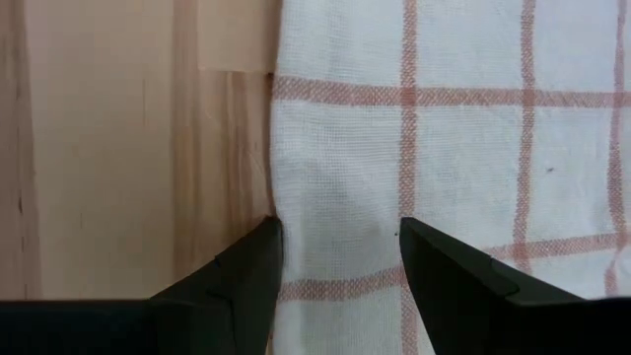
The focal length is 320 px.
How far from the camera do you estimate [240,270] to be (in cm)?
6.7

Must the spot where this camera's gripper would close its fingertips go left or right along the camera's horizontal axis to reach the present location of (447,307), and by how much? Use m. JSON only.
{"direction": "right", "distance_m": 0.021}

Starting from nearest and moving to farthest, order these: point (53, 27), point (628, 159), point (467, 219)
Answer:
point (53, 27), point (467, 219), point (628, 159)

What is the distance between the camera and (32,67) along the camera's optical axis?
0.07 metres

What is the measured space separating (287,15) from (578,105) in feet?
0.41

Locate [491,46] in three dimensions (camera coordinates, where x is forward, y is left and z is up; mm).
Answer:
(116, -65, 48)

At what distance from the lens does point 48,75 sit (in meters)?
0.07

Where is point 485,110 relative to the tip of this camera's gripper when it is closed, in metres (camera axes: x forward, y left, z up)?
(0.008, -0.053, 0.044)

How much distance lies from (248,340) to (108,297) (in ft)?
0.14

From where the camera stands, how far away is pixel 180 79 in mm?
84

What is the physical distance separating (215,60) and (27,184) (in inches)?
2.13

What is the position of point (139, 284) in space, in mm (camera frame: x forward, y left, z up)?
(85, 47, -28)

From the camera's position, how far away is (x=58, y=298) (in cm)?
7.9

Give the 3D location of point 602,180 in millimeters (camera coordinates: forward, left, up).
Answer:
(138, -126, -1)

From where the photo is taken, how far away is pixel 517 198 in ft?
0.41

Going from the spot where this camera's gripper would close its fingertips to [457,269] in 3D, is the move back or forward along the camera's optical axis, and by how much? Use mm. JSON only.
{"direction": "back", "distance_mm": 38}

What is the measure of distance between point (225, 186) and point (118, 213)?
0.091 ft

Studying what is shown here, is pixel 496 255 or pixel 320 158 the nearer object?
pixel 320 158

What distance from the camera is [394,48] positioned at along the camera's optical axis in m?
0.10

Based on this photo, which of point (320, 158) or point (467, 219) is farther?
point (467, 219)

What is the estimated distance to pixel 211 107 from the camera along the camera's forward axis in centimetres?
8.7

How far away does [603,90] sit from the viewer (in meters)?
0.13

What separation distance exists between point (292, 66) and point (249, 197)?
40 millimetres

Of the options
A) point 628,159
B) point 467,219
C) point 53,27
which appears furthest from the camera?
point 628,159

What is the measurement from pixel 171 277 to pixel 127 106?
1.84 inches

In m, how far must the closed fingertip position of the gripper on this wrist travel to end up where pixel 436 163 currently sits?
0.04

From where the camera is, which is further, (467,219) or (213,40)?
(467,219)
